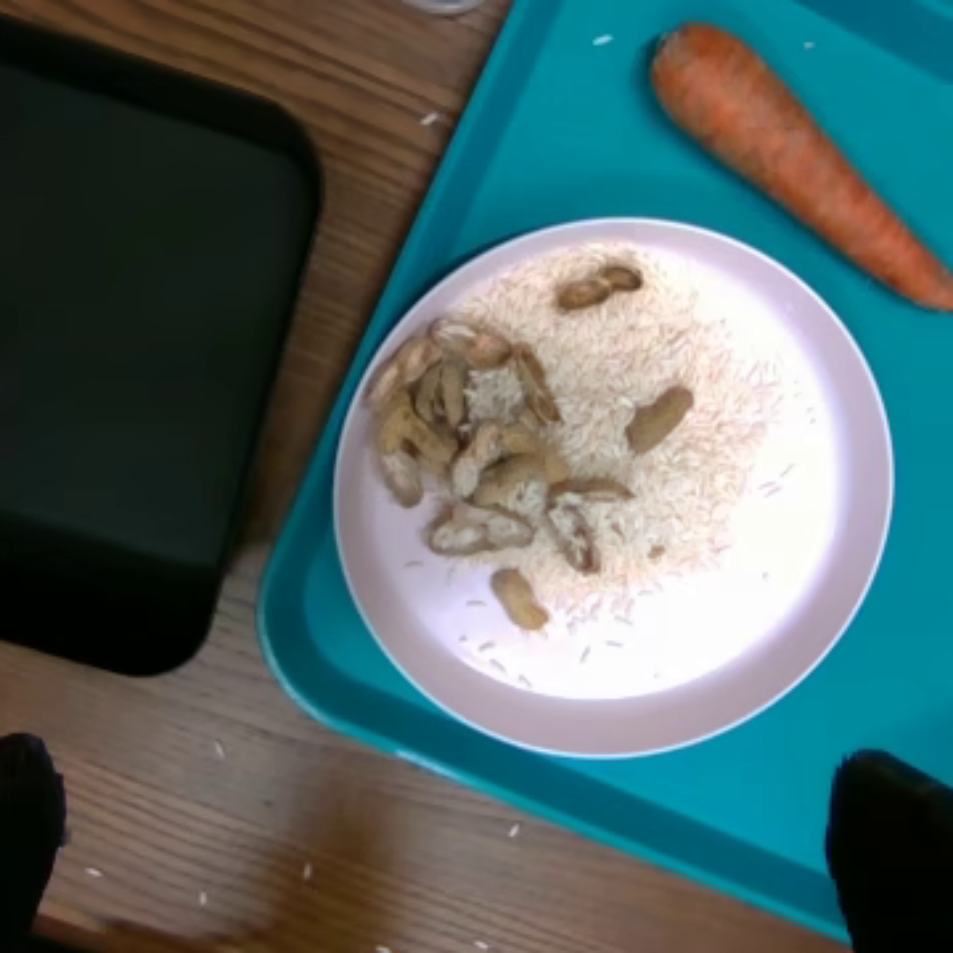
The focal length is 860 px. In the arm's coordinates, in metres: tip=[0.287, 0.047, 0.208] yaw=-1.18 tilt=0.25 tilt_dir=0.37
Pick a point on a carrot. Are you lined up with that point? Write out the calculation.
Carrot: pixel (724, 93)
Where the gripper would land: (442, 461)
Error right in the picture ~ 0.082 m
Error up in the picture ~ 0.112 m
Picture right, in the arm's axes = (cos(yaw), sin(yaw)) = (cos(-1.18), sin(-1.18)) = (0.381, -0.925)
Picture up, in the arm's axes = (-sin(yaw), cos(yaw)) = (0.925, 0.381)
Move = error right * picture right + error up * picture up = 0.082 * (0.381, -0.925) + 0.112 * (0.925, 0.381) = (0.135, -0.033) m
Goal = tip + move = (0.287, 0.047) + (0.135, -0.033) = (0.422, 0.014) m
Distance to move = sqrt(0.135**2 + (-0.033)**2) = 0.139 m
Lined up (within 0.02 m)? 0.139 >= 0.02, so no
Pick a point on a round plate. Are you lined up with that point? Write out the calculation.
Round plate: pixel (776, 620)
Where the gripper would land: (442, 461)
Error right in the picture ~ 0.121 m
Error up in the picture ~ -0.060 m
Picture right, in the arm's axes = (cos(yaw), sin(yaw)) = (cos(-1.18), sin(-1.18)) = (0.381, -0.925)
Picture up, in the arm's axes = (-sin(yaw), cos(yaw)) = (0.925, 0.381)
Move = error right * picture right + error up * picture up = 0.121 * (0.381, -0.925) + (-0.060) * (0.925, 0.381) = (-0.009, -0.135) m
Goal = tip + move = (0.287, 0.047) + (-0.009, -0.135) = (0.278, -0.088) m
Distance to move = sqrt((-0.009)**2 + (-0.135)**2) = 0.135 m
Lined up (within 0.02 m)? 0.135 >= 0.02, so no
